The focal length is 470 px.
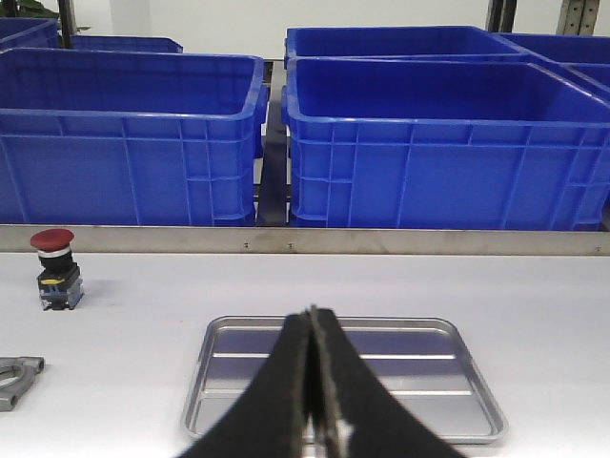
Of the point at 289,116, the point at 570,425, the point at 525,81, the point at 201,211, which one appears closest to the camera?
the point at 570,425

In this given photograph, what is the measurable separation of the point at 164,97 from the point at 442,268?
547mm

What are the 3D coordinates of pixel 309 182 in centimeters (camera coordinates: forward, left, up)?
(57.5, -0.9, 4.3)

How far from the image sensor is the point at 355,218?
60.2 cm

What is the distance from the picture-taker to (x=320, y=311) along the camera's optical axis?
0.113m

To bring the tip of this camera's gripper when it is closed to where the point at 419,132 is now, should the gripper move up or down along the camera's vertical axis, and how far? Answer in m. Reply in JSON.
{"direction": "up", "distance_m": 0.130}

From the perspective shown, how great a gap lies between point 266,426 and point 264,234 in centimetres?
53.0

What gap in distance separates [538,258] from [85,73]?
75.4 centimetres

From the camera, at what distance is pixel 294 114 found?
1.790ft

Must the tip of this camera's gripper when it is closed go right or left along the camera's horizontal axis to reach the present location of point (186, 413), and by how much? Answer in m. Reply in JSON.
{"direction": "left", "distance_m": 0.090}

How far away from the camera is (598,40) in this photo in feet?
3.409

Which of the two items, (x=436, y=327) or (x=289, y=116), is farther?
(x=289, y=116)

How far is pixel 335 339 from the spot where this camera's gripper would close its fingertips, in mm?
21

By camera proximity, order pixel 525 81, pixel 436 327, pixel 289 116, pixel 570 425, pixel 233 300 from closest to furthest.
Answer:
1. pixel 570 425
2. pixel 436 327
3. pixel 233 300
4. pixel 289 116
5. pixel 525 81

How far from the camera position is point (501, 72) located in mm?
809

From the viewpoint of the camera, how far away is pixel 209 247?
603 millimetres

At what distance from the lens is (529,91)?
0.795 metres

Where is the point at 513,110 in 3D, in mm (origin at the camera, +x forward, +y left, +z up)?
(826, -369, 188)

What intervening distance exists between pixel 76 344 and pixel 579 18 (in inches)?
61.93

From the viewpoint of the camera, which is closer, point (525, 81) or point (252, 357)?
point (252, 357)

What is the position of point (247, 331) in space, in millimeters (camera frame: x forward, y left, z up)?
(451, 53, -109)

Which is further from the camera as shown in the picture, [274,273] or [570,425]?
[274,273]

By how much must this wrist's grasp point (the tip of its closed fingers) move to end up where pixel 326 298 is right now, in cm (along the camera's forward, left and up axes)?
(39.6, -2.3, -5.5)

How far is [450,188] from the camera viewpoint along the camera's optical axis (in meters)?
0.581

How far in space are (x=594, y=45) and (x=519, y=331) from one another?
87.0 centimetres

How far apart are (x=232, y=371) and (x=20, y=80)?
0.666m

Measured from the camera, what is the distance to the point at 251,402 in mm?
76
